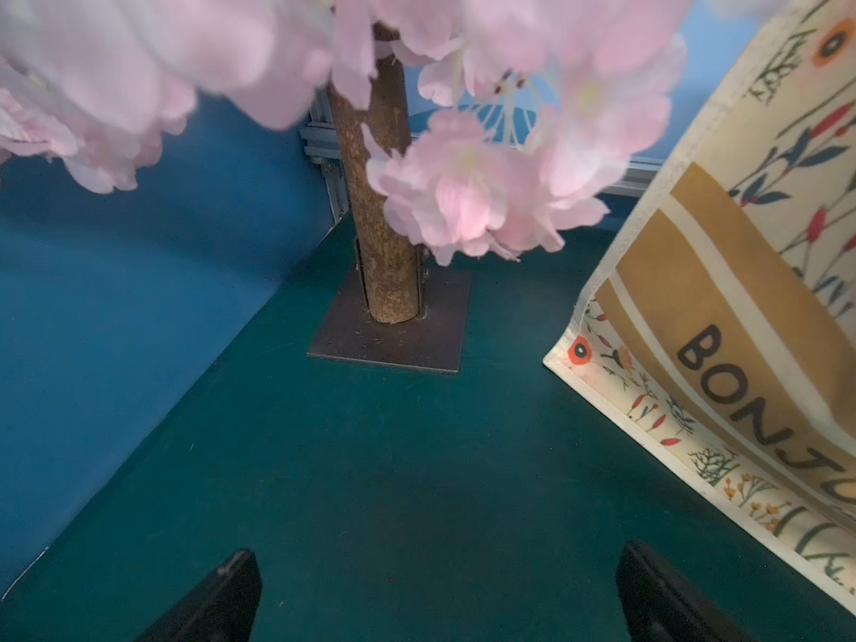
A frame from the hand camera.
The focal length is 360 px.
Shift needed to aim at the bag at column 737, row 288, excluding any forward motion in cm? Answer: right 14.1 centimeters, then up 2.9 centimeters
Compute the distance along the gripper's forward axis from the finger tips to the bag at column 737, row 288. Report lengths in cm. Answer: 9.9 centimeters
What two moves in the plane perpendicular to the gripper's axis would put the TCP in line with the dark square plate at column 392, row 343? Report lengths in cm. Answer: left 4.3 centimeters, then down 6.8 centimeters
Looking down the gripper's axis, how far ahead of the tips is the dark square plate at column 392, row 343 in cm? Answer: 22.6 centimeters
